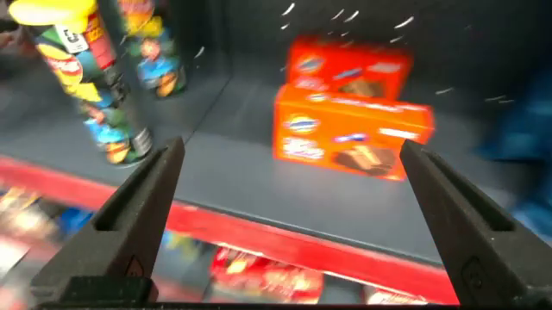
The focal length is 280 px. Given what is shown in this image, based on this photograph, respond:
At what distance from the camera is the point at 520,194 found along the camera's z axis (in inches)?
14.35

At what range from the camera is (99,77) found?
29.2 centimetres

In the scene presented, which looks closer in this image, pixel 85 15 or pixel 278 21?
pixel 85 15

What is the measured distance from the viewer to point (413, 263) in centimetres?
30.9

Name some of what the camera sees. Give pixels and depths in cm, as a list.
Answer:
- chip cans [86, 77]: 28.6 cm
- orange boxes [354, 128]: 31.9 cm

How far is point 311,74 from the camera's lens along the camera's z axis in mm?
445

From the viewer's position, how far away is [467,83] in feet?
1.430

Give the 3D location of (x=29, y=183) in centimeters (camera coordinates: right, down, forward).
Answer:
(-34.5, 4.4, 39.8)

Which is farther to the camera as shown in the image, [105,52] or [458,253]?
[105,52]

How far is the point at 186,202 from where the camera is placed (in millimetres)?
351

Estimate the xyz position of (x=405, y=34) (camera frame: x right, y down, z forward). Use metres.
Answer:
(0.186, -0.170, 0.405)

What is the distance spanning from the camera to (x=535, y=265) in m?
0.068

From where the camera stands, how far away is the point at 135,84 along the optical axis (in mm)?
508

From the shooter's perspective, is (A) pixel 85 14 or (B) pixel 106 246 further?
(A) pixel 85 14

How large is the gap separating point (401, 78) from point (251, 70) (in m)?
0.252

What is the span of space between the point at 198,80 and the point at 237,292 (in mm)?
464

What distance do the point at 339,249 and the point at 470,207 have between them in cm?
25.0

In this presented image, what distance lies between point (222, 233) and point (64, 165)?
0.243m
